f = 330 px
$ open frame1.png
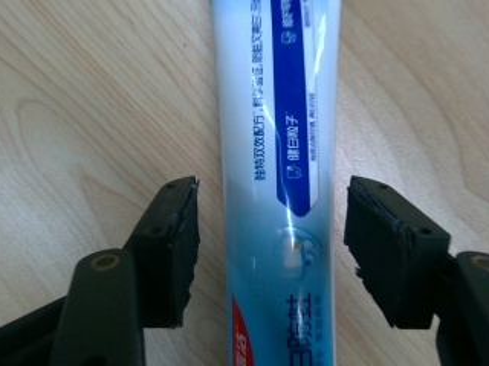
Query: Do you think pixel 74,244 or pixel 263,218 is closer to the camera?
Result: Going with pixel 263,218.
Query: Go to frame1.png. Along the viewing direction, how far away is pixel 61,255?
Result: That's 140 millimeters.
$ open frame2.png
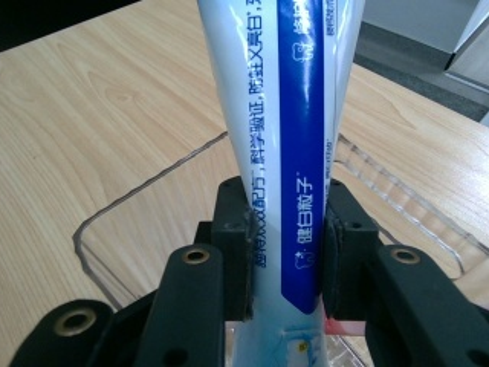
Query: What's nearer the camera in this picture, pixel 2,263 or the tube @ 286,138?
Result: It's the tube @ 286,138.
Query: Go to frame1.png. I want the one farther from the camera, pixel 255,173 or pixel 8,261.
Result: It would be pixel 8,261.
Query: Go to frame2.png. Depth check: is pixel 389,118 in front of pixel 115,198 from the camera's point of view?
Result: nope
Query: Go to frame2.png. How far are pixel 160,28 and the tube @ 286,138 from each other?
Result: Best guess: 379 millimeters.
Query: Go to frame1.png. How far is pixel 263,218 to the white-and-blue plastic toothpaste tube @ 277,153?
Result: They're about 23 millimeters apart.
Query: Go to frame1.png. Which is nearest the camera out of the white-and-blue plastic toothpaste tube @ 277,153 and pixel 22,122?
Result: Should be the white-and-blue plastic toothpaste tube @ 277,153.
